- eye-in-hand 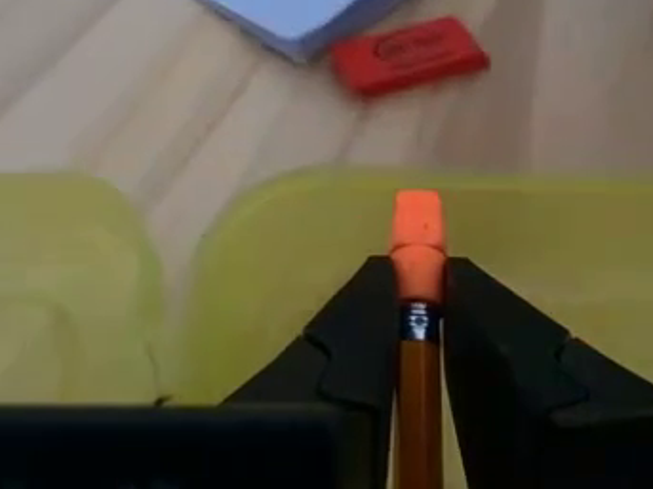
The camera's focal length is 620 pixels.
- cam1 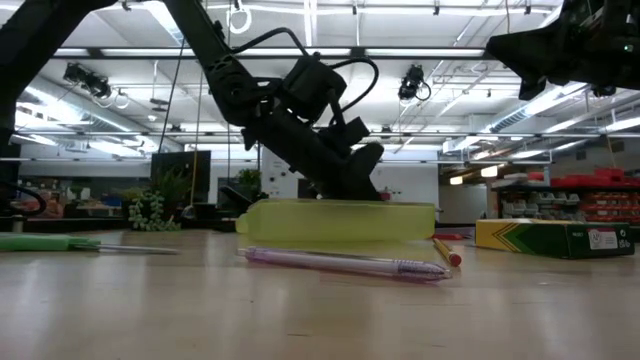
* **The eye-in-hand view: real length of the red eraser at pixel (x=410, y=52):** 0.05 meters.
